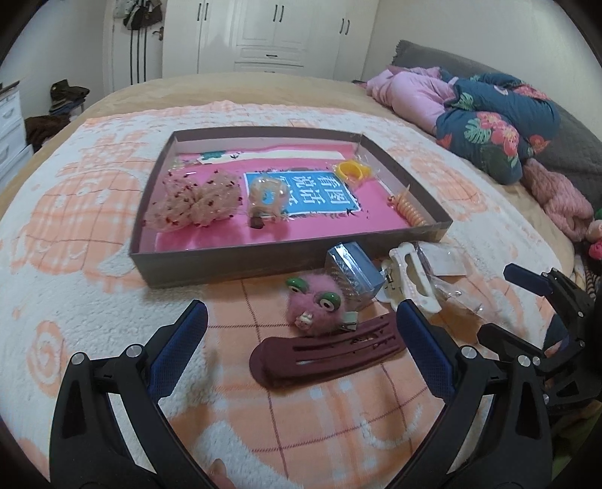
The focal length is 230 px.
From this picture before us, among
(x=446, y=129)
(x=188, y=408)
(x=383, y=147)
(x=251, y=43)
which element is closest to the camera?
(x=188, y=408)

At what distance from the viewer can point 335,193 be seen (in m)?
0.27

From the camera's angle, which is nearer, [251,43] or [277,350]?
[277,350]

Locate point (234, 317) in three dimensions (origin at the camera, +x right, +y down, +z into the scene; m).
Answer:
(-0.044, 0.052, 0.143)

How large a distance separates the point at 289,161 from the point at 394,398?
299mm

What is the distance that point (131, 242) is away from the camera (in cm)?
12.6

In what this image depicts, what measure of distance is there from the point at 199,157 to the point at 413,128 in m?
0.75

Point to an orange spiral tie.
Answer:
(408, 213)

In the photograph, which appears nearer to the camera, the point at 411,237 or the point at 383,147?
the point at 411,237

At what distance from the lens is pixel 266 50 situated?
6.141 ft

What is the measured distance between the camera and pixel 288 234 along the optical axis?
21.1 centimetres

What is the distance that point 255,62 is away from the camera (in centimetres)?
193.8

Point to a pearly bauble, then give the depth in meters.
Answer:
[267, 197], 0.203 meters

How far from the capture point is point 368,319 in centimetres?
16.1

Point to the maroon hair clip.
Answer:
(327, 355)

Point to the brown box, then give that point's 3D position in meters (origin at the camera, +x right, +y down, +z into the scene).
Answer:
(225, 259), at (-0.050, 0.013, 0.148)

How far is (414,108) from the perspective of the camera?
722 mm

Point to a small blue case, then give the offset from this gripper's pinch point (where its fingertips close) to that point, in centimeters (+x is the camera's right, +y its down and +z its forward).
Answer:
(352, 269), offset (3.6, -1.4, 2.6)

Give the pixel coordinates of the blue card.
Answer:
(304, 192)

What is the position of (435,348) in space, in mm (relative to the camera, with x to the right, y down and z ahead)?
(50, 41, 68)

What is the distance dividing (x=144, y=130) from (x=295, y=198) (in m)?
0.36

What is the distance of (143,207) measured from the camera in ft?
0.52

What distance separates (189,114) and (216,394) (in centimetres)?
52.4
